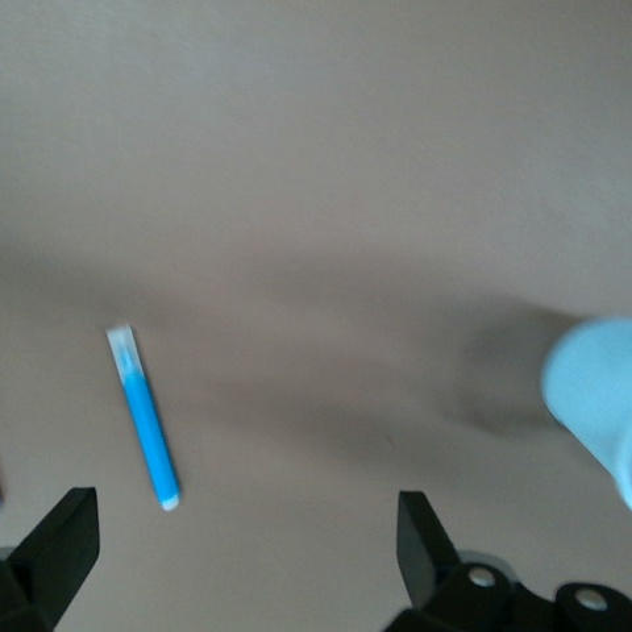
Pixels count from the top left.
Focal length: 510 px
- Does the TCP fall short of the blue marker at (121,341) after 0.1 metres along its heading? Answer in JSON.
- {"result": true}
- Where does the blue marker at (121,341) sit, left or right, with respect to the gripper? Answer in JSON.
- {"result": "left"}
